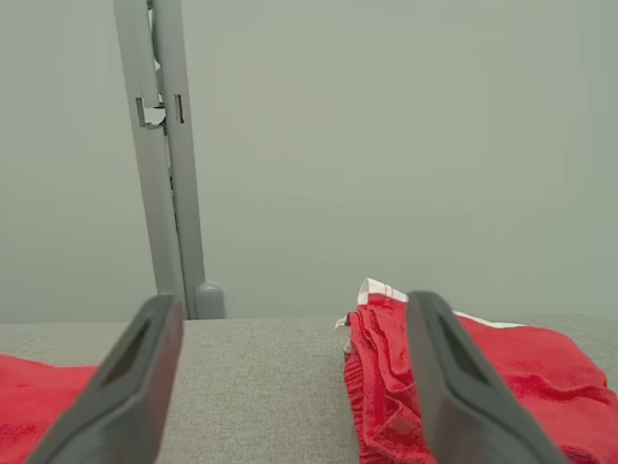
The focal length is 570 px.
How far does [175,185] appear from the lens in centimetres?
71.8

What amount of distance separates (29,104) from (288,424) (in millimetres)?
534

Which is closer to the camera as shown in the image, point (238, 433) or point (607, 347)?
point (238, 433)

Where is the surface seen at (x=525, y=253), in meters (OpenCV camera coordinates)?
(0.295, 0.031, 0.795)

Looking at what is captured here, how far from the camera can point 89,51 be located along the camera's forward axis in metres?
0.643

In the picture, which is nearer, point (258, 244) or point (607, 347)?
point (607, 347)

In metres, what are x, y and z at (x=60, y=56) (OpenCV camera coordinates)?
(-0.287, -0.202, 0.644)

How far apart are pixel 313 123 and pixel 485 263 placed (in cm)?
30.8

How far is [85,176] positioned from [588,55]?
0.628 metres

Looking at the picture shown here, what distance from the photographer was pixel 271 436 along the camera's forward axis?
1.017ft

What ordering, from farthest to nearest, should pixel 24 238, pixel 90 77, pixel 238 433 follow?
pixel 24 238 → pixel 90 77 → pixel 238 433

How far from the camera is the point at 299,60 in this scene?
0.678 m

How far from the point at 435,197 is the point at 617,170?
239 mm

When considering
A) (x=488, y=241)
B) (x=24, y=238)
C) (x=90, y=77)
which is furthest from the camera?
(x=488, y=241)

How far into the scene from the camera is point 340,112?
0.704m

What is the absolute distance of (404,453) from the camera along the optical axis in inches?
9.91

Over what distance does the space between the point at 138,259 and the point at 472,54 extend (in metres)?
0.487

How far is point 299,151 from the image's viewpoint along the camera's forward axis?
71.7cm

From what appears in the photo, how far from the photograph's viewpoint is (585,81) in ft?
2.350

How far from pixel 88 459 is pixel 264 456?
0.245 m

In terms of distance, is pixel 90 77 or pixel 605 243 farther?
pixel 605 243

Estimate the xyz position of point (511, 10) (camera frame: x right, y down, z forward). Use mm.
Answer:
(232, -254, 680)

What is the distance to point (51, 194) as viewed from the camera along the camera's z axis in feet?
2.289
